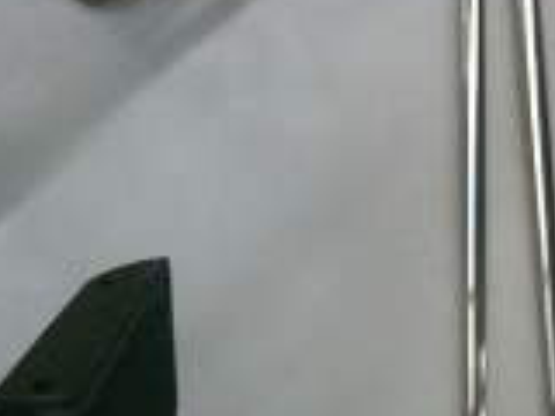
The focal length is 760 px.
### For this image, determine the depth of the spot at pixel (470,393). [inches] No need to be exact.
7 in

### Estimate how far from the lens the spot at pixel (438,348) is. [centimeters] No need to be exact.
17 cm

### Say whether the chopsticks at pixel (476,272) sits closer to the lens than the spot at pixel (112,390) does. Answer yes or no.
no

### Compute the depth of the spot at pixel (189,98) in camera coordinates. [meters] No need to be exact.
0.20 m

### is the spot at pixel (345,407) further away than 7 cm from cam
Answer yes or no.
yes

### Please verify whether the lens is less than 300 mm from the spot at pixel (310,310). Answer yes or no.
yes

